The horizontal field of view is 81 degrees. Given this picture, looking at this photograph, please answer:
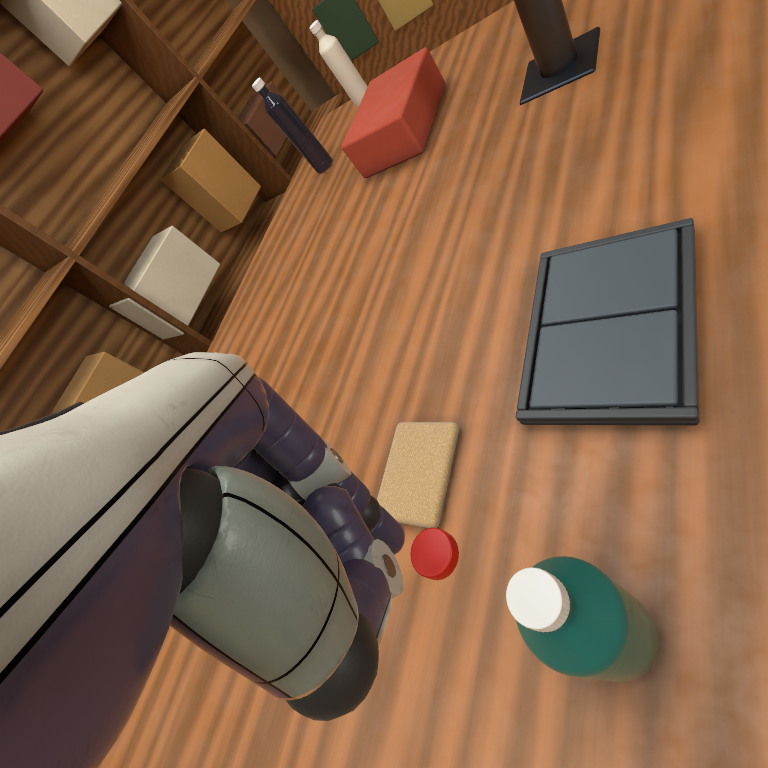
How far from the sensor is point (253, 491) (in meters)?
0.082

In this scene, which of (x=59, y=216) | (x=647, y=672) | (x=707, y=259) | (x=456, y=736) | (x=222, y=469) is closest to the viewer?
(x=222, y=469)

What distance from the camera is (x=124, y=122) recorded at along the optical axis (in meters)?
1.729

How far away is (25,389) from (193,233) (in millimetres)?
887

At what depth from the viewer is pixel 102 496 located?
0.061 meters

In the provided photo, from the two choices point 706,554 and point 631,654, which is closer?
point 631,654

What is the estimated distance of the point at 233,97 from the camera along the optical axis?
212.1 cm

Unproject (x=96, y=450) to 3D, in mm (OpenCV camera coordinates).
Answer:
(-42, 10, 65)

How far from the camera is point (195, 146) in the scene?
5.670ft

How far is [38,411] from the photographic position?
1.470m

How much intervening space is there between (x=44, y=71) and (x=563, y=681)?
7.193ft

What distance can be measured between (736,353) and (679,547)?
20.4 cm

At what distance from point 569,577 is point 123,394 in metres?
0.302

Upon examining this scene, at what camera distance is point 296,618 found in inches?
3.18

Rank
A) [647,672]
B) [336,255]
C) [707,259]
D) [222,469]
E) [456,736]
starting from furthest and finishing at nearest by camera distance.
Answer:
[336,255]
[707,259]
[456,736]
[647,672]
[222,469]

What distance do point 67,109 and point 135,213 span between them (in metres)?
0.376

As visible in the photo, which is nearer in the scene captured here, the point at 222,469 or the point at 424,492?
the point at 222,469

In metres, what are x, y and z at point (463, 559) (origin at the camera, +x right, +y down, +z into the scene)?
(0.091, 0.200, 0.511)

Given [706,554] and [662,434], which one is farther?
[662,434]

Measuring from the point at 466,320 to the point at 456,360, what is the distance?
0.071m

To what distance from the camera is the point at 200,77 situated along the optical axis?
5.703 feet

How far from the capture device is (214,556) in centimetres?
7.4

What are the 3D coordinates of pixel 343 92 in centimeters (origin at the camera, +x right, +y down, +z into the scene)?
(-22.8, -164.4, 253.1)
